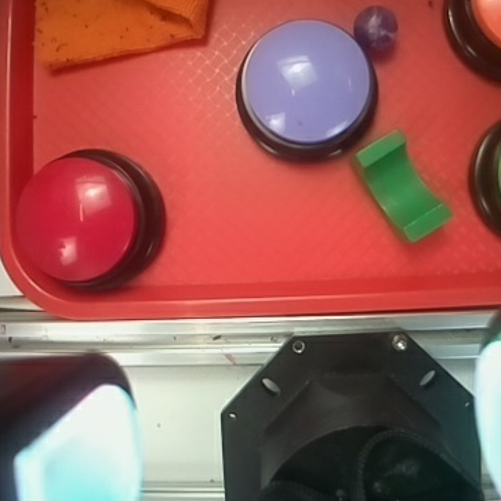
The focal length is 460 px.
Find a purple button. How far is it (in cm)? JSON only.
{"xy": [307, 84], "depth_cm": 25.8}
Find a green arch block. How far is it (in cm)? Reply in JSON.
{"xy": [402, 187], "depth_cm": 28.1}
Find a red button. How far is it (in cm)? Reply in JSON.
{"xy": [82, 218], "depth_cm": 24.9}
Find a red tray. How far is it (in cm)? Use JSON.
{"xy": [293, 282], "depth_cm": 28.5}
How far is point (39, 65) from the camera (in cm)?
28.6
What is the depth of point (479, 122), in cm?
29.3
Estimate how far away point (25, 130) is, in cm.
28.1
